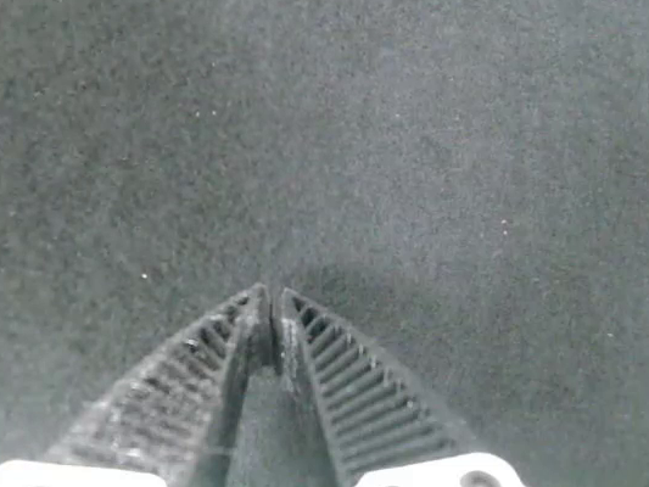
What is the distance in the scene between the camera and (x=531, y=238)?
14.8cm

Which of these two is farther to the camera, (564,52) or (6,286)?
(564,52)

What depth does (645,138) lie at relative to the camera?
157mm

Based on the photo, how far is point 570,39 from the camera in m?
0.158

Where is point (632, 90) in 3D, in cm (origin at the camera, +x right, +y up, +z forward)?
(8.7, 4.3, 15.8)

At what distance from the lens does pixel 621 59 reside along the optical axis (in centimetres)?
15.9

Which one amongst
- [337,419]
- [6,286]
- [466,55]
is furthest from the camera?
[466,55]

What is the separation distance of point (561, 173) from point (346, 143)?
0.059 meters

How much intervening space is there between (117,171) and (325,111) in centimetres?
5.5

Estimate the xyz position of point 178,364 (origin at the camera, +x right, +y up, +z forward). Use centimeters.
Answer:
(-2.6, -2.2, 9.9)

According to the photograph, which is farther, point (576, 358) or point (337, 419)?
point (576, 358)

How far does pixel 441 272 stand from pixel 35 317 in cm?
9.9

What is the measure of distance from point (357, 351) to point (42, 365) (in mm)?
74

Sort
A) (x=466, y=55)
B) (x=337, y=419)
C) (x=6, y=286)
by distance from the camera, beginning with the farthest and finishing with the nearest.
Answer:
(x=466, y=55)
(x=6, y=286)
(x=337, y=419)

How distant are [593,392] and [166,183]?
120 millimetres

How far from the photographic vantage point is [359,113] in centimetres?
14.6

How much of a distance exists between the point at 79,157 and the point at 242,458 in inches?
3.23

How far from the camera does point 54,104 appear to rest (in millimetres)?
135

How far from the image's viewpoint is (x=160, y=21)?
5.56 inches

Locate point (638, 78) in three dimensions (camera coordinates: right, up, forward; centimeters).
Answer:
(8.9, 4.7, 15.9)

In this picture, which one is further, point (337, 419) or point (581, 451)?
point (581, 451)

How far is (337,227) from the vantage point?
0.141 metres

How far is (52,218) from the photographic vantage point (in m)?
0.131
